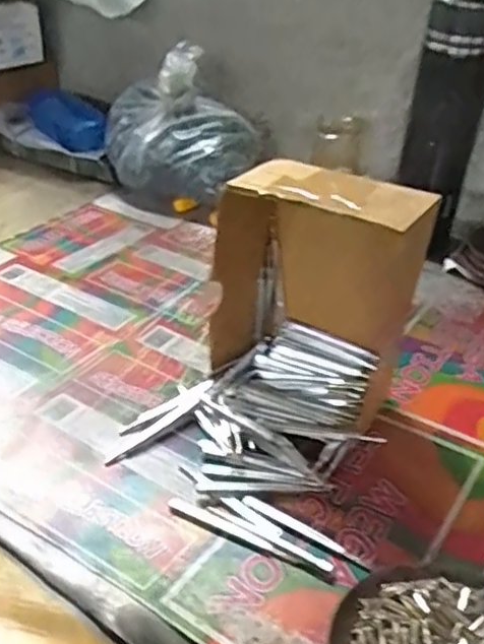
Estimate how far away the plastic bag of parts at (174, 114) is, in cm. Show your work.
Endpoints: (122, 187), (219, 102)
Real size ≈ 14.3 cm
Size in the image = √((219 - 122)² + (187 - 102)²) = 129 px
Focal length ≈ 640 px
Depth = focal length × real size / size in the image = 640 × 14.3 / 129 = 70.9 cm
